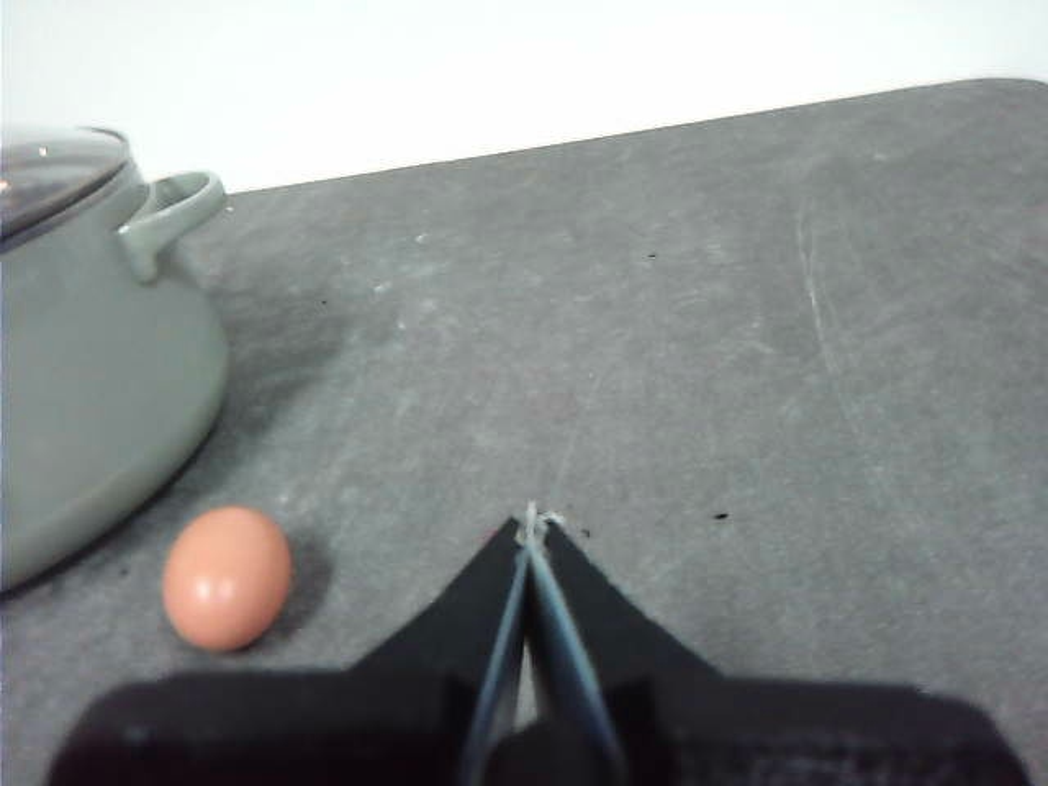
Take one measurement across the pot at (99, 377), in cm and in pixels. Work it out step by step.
Actual size ≈ 18.8 cm
Edges: (114, 131), (114, 524)
Size in the image = 524 − 131 = 393 px
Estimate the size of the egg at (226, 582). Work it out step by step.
Actual size ≈ 5.3 cm
Edges: (226, 506), (226, 650)
Size in the image = 650 − 506 = 144 px
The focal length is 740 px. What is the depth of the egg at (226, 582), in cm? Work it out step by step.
Depth = focal length × actual size / size in the image = 740 × 5.3 / 144 = 27.2 cm
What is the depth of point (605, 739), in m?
0.074
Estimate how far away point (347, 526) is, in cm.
31.6
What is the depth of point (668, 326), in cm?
41.0
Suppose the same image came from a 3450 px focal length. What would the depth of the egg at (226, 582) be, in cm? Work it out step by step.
Depth = focal length × actual size / size in the image = 3450 × 5.3 / 144 = 127.0 cm
